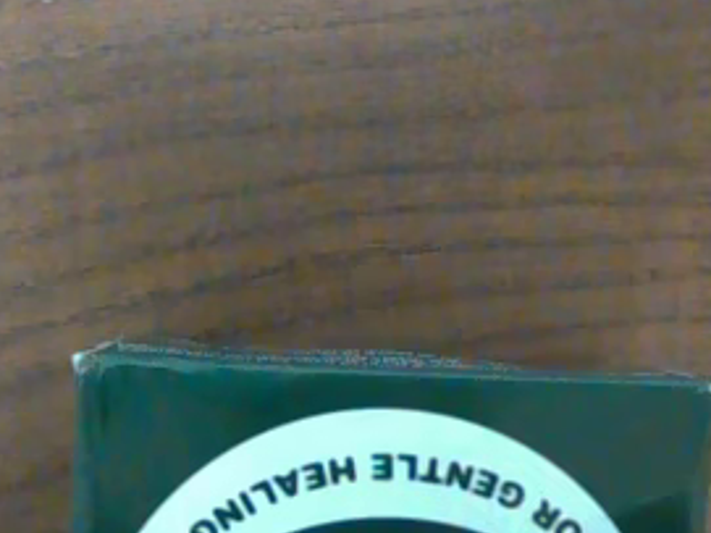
[INFO] depth of the spot at pixel (649, 492): 80 mm
[INFO] depth of the spot at pixel (604, 234): 108 mm
[INFO] depth of the spot at pixel (240, 266): 106 mm
[INFO] depth of the spot at pixel (617, 22): 110 mm
[INFO] depth of the spot at pixel (229, 279): 105 mm
[INFO] depth of the spot at pixel (237, 405): 79 mm
